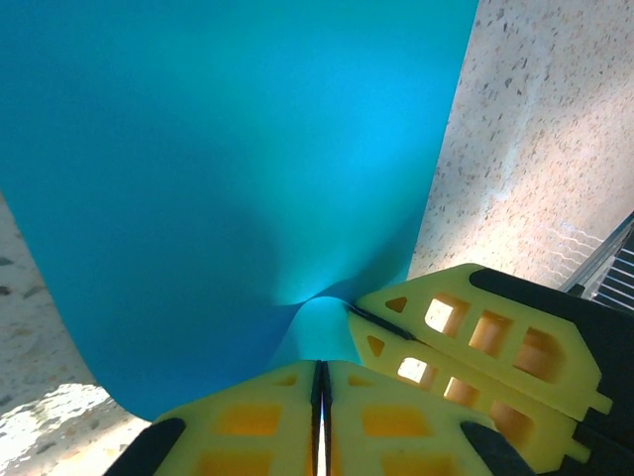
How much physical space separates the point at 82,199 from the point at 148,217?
0.011 m

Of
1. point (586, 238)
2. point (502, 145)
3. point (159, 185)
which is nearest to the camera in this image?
point (159, 185)

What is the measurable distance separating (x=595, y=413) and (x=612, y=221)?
449mm

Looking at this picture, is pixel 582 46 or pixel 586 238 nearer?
pixel 582 46

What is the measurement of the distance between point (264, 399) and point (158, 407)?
33mm

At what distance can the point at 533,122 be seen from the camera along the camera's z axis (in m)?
0.159

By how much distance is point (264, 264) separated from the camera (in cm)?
9.0

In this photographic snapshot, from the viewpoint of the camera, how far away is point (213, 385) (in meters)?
0.097

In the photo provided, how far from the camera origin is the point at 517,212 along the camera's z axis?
196mm

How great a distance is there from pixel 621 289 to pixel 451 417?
73.8 cm

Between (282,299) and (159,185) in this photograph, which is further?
(282,299)

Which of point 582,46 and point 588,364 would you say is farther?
point 582,46

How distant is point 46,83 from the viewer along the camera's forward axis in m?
0.049

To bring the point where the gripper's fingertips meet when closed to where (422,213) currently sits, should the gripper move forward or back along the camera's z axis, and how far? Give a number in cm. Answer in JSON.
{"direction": "forward", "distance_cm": 3.5}

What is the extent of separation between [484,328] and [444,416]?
48 mm

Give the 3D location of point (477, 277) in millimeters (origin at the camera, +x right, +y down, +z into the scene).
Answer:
(44, 11, 104)

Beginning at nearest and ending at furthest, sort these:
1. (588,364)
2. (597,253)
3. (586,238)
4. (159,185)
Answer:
(159,185)
(588,364)
(586,238)
(597,253)

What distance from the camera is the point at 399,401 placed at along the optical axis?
6.9cm

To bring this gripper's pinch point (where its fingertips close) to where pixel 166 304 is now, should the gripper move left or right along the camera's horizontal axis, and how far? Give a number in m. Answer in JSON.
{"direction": "left", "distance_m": 0.031}

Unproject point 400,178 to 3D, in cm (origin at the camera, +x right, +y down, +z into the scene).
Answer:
(2.4, -1.7, 11.1)

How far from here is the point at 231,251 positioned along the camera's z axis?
8.2 centimetres

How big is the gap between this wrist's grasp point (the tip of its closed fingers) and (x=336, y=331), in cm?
1.6

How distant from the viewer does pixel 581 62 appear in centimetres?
16.4

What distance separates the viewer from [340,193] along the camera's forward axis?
97mm

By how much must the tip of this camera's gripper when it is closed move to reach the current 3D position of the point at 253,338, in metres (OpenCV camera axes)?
(-0.018, -0.008, 0.006)

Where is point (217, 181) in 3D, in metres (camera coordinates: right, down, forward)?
(-0.019, -0.010, 0.072)
